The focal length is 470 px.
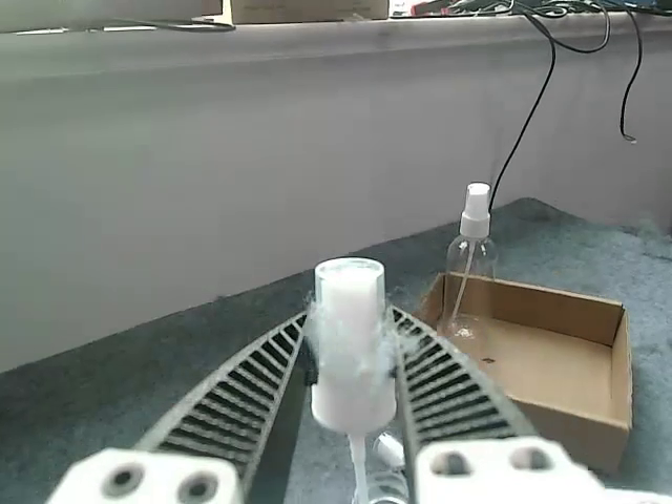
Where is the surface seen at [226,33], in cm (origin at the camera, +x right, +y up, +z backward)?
(-9.3, 18.6, -40.5)

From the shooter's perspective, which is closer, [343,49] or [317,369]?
[317,369]

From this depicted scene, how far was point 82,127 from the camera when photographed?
385mm

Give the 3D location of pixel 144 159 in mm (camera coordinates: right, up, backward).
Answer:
(-169, 81, -420)

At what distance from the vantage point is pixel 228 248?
0.50 metres

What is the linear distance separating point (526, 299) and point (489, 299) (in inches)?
1.49

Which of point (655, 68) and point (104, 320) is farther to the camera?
point (655, 68)

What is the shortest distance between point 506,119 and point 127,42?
1.671 ft

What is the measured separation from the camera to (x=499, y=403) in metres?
0.09

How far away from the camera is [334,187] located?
0.55 m

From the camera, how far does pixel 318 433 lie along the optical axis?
34.2 centimetres

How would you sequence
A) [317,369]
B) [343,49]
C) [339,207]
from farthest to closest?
1. [339,207]
2. [343,49]
3. [317,369]

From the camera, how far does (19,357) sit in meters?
0.41

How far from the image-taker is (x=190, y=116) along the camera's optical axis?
0.43 meters

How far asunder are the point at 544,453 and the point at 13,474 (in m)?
0.37

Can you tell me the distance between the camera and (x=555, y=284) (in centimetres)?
52.0

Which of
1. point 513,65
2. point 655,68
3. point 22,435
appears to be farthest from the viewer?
point 655,68

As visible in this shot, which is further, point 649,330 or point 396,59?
point 396,59

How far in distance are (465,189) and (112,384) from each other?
0.51 m

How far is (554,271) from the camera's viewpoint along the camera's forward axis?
1.797 feet

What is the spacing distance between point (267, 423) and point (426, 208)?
1.897ft

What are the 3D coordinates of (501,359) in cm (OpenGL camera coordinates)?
(14.1, -9.3, -40.5)

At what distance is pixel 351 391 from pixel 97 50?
35.8 cm
